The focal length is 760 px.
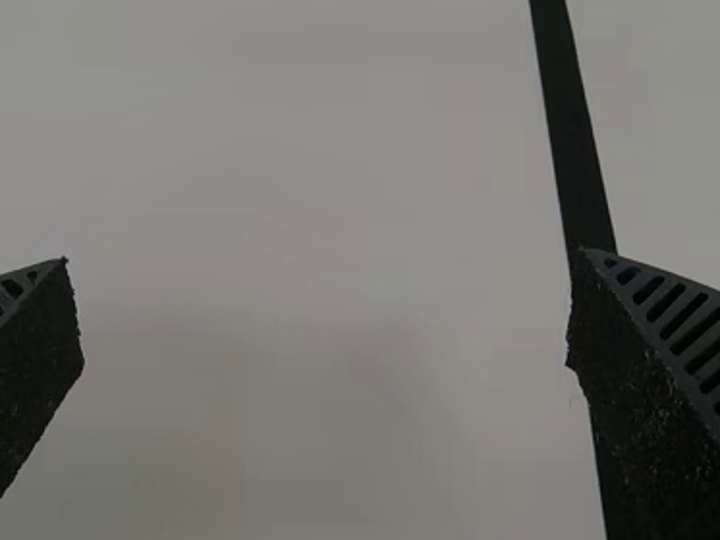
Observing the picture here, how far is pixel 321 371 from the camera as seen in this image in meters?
0.329

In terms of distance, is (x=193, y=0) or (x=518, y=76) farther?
(x=193, y=0)

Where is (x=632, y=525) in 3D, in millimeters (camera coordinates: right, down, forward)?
(103, 97, 284)

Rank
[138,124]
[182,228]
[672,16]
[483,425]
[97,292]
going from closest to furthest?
[483,425] → [97,292] → [182,228] → [138,124] → [672,16]

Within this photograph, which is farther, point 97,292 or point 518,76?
point 518,76

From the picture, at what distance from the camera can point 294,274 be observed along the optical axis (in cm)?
36.3

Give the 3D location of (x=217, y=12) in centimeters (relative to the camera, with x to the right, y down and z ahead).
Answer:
(-9.4, -17.0, 50.6)

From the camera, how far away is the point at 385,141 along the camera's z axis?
0.423 metres

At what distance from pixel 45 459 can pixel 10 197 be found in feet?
0.519

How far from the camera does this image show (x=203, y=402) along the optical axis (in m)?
0.320

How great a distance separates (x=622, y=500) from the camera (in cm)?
29.0

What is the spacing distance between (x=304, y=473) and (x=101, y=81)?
284mm

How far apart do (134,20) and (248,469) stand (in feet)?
1.084

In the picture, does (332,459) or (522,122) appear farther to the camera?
(522,122)

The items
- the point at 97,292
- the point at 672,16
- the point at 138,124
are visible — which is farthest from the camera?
the point at 672,16

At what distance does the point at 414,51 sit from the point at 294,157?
12.0 cm

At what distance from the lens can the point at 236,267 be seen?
0.366m

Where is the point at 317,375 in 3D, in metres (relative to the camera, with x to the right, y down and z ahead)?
(-0.018, 0.046, 0.328)

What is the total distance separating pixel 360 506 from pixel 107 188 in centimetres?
21.9

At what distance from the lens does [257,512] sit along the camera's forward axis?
28.9 cm

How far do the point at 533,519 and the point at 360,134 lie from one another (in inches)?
9.14

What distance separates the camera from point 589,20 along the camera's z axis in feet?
1.634

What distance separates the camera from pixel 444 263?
0.368m
